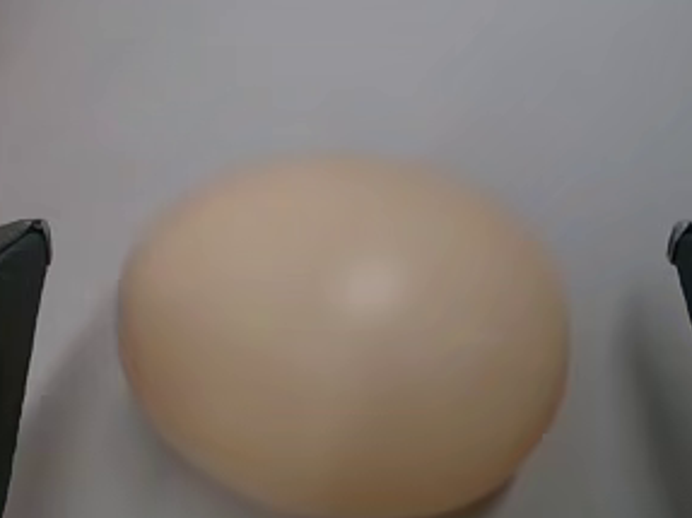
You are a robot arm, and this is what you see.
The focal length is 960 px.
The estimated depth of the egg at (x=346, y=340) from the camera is 82 mm.
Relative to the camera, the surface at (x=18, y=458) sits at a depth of 110 mm.
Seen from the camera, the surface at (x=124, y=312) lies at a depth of 94 mm.
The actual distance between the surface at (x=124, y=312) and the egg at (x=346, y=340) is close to 25 mm.
